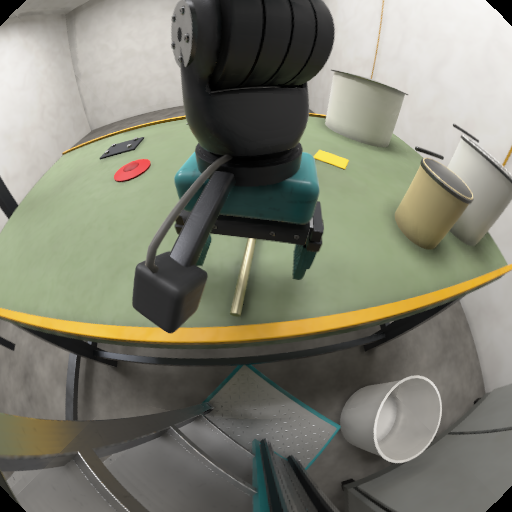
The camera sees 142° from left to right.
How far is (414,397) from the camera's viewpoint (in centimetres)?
62.4

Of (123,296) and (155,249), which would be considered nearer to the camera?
(155,249)

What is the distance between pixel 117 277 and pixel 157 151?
0.399 metres

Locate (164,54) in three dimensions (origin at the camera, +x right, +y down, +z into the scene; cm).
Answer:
(-217.3, -478.6, 289.3)

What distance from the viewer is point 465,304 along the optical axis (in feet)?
3.384

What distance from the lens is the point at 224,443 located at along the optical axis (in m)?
0.436

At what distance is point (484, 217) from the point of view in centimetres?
23.6

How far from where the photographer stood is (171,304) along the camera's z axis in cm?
6.9

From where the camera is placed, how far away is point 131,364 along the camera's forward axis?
88.5cm

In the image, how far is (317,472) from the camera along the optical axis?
0.575 metres

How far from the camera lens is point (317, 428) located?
2.082 ft

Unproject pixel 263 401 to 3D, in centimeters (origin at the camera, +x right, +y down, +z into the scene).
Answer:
(3.1, 60.7, 71.8)

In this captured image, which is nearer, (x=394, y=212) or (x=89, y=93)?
(x=394, y=212)

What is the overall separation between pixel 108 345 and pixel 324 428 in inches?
47.96

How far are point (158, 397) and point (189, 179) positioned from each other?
1120mm

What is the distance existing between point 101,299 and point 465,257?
65.8 centimetres

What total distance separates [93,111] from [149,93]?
6.040 feet

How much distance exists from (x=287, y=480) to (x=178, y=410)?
37.2 cm

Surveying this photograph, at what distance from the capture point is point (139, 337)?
0.617 feet

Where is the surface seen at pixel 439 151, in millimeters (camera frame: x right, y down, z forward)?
(1608, -915, 1140)

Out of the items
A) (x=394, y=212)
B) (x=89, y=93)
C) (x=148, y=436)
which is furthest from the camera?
(x=89, y=93)

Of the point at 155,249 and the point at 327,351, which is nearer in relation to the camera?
the point at 155,249

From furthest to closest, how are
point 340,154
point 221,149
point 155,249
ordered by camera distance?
point 340,154
point 221,149
point 155,249
